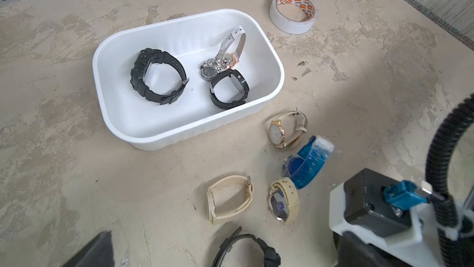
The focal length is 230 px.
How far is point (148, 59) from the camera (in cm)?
33.2
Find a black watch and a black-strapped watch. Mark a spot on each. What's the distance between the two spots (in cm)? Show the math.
Black watch: pixel (239, 81), depth ≈ 35.7 cm
Black-strapped watch: pixel (149, 57), depth ≈ 33.3 cm
Gap across the image ≈ 13.3 cm
Depth gap = 35.7 - 33.3 = 2.4 cm
Distance = √(gap across the image² + depth gap²) = √(13.3² + 2.4²) = 13.5 cm
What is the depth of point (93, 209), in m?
0.280
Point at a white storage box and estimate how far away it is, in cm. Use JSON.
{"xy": [149, 125], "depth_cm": 33.3}
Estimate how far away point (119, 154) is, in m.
0.311
